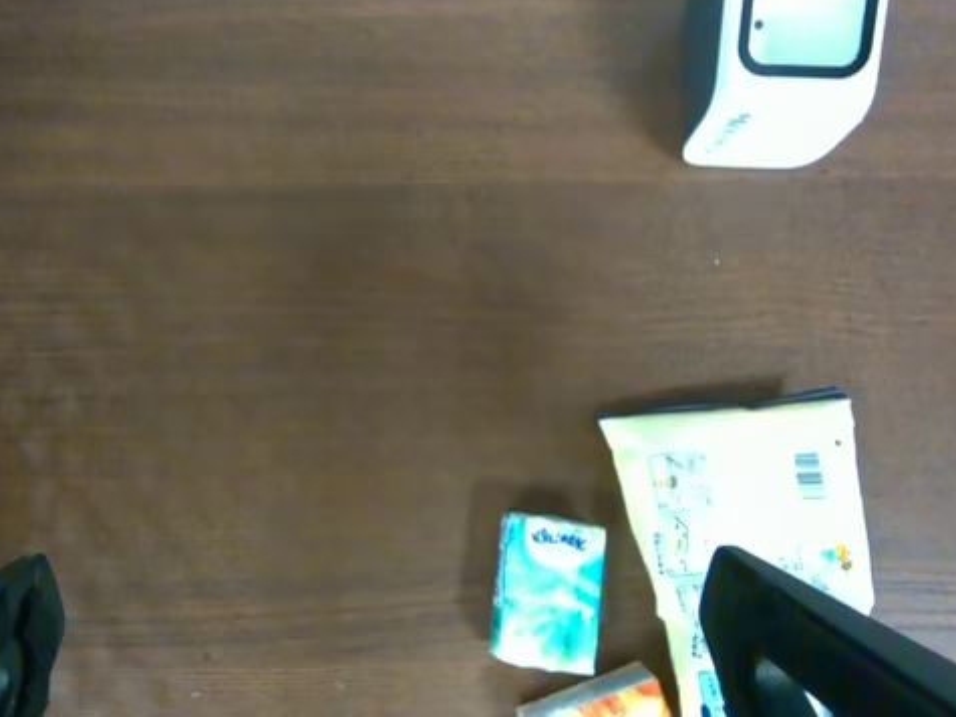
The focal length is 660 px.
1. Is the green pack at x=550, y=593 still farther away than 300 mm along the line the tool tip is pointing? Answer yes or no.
no
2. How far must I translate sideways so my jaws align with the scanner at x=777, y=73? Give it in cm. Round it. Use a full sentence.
Lining my fingers up with the scanner at x=777, y=73 takes a sideways move of 21 cm to the right.
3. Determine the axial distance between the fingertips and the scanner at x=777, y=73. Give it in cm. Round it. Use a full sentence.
In the gripper's forward direction, the gap from the tips to the scanner at x=777, y=73 measures 32 cm.
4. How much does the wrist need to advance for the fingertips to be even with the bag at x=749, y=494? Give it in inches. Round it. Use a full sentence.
Projected onto the approach axis, the distance from the fingertips to the bag at x=749, y=494 comes to 8 in.
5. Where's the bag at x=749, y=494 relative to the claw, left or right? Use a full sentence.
To bring the tool in line with the bag at x=749, y=494, nudge it right.
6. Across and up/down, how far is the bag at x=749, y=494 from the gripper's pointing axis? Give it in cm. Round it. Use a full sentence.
To center the bag at x=749, y=494 on the tool axis, the gripper moves 19 cm to the right and 15 cm down.
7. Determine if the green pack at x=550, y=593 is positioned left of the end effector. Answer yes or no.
no
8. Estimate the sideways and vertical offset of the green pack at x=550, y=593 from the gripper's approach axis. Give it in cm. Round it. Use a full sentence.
The sideways and vertical offset from the gripper's axis to the green pack at x=550, y=593 is 9 cm to the right and 19 cm down.
